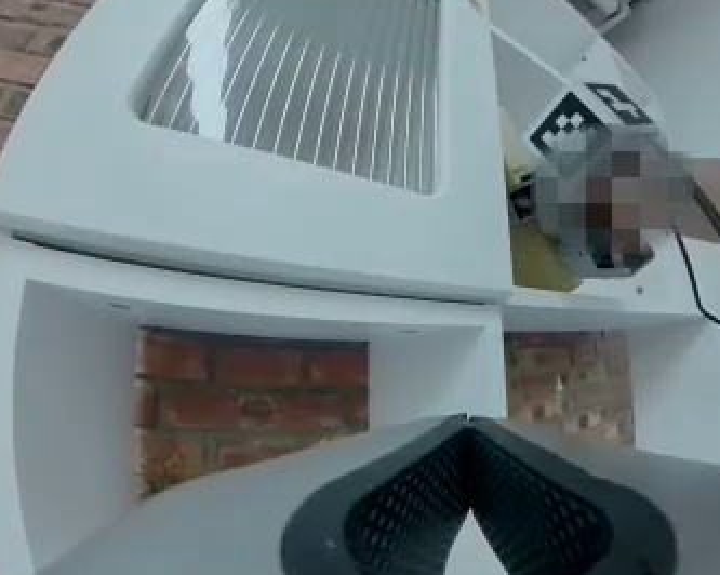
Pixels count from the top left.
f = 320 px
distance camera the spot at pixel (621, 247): 7.8 inches
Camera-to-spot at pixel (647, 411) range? 22.9 inches
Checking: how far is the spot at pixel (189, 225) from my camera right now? 6.0 inches
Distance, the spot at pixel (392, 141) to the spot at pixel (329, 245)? 3.4 inches
